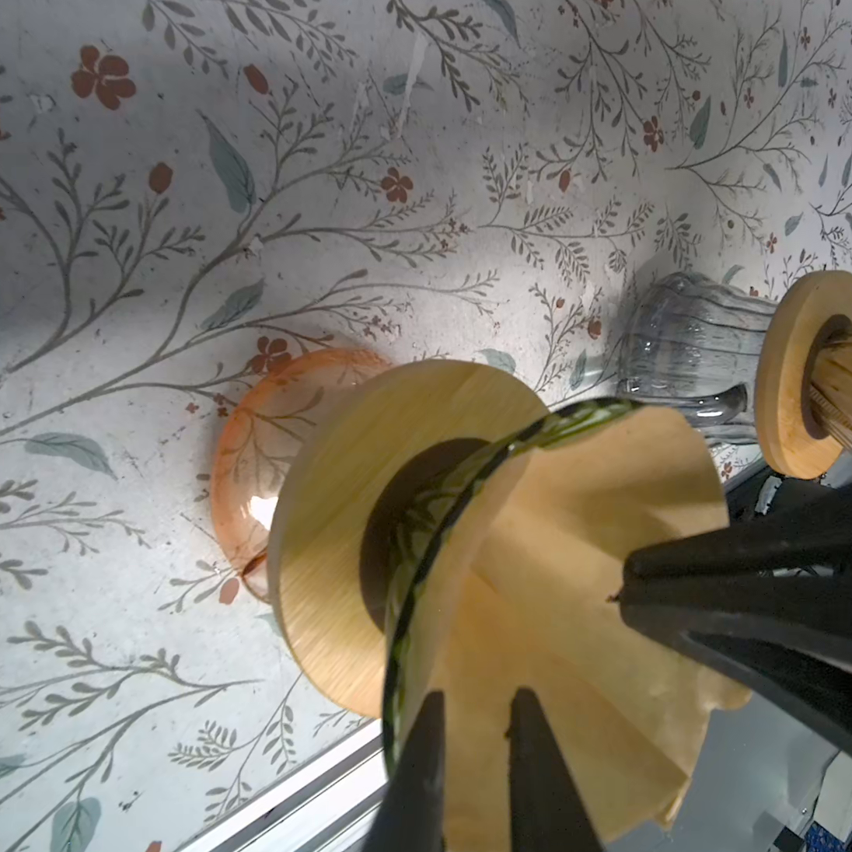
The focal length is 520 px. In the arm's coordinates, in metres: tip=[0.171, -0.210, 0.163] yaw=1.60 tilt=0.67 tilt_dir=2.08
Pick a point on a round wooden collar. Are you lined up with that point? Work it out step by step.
Round wooden collar: at (826, 303)
Where the gripper would land, going straight down: (353, 601)
Error right in the image ≈ 0.241 m
Error up in the image ≈ 0.075 m
Image right, in the arm's axes = (cos(yaw), sin(yaw)) = (cos(1.60), sin(1.60)) = (-0.029, 1.000)
Image up, in the arm's axes = (-sin(yaw), cos(yaw)) = (-1.000, -0.029)
Move = error right · image right + error up · image up = 0.241 · (-0.029, 1.000) + 0.075 · (-1.000, -0.029) = (-0.082, 0.239) m
New position = tip + move = (0.171, -0.210) + (-0.082, 0.239) = (0.089, 0.029) m
Distance to move = √((-0.082)² + 0.239²) = 0.253 m
Lined up (within 0.02 m)? 0.253 ≥ 0.02, so no
